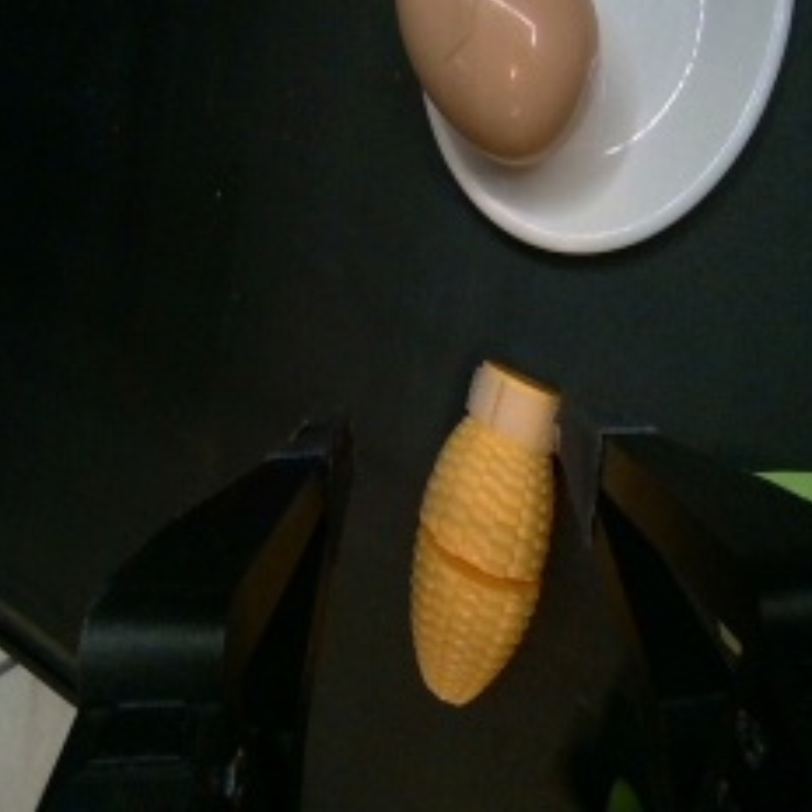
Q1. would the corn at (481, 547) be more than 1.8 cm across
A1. Yep.

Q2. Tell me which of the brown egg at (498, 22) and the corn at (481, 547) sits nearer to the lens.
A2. The brown egg.

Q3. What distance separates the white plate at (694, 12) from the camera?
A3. About 14.5 cm.

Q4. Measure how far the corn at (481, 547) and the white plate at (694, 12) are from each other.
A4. About 12.5 cm.

